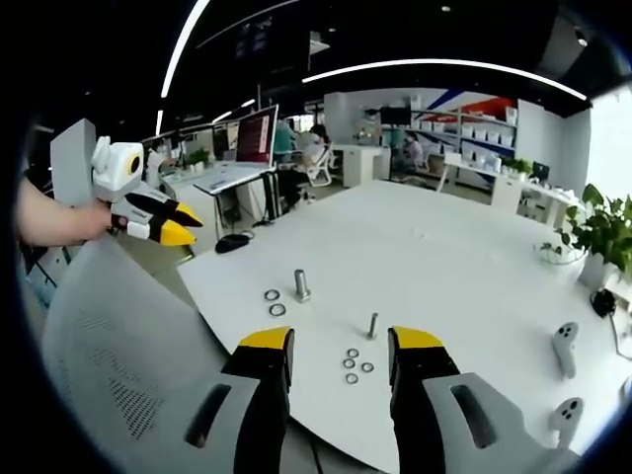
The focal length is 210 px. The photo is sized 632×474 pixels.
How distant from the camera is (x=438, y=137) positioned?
14.628 ft

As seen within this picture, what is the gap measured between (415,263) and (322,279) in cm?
22.9

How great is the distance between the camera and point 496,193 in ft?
6.98

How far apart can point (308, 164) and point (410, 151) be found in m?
2.56

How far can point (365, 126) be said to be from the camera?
4729mm

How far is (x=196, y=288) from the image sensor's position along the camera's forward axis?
15.87 inches

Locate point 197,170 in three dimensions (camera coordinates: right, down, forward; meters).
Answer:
(-1.844, -0.908, 2.330)

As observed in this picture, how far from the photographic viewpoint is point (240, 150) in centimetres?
85.5

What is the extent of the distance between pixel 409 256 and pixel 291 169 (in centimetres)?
241.4

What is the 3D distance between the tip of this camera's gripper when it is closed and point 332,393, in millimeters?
182

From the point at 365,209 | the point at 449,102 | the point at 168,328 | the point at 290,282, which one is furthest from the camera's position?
the point at 449,102

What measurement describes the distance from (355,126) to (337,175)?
90.33 inches

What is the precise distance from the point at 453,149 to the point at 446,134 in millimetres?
425

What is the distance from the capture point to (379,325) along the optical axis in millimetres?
327

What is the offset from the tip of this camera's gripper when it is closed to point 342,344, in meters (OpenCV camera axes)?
(0.004, 0.113, 0.170)

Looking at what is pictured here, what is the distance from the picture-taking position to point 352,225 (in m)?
0.68

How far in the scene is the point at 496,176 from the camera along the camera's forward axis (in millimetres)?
2086

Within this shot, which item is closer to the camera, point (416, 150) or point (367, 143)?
point (416, 150)

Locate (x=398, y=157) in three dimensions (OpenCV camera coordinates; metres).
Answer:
(1.393, -1.676, 4.063)

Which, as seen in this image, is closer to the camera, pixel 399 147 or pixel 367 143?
pixel 399 147

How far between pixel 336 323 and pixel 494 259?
487mm

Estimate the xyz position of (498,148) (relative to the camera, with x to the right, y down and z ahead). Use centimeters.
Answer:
(391.5, -208.3, 346.0)

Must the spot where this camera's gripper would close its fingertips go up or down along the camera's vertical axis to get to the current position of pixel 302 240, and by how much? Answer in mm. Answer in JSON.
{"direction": "up", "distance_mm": 44}

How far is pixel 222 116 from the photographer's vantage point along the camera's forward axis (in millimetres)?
4647

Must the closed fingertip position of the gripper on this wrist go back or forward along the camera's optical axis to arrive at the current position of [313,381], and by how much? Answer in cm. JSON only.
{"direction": "forward", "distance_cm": 11.1}

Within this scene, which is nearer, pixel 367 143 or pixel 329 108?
pixel 367 143

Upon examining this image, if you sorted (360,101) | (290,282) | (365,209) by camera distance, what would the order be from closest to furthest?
1. (290,282)
2. (365,209)
3. (360,101)
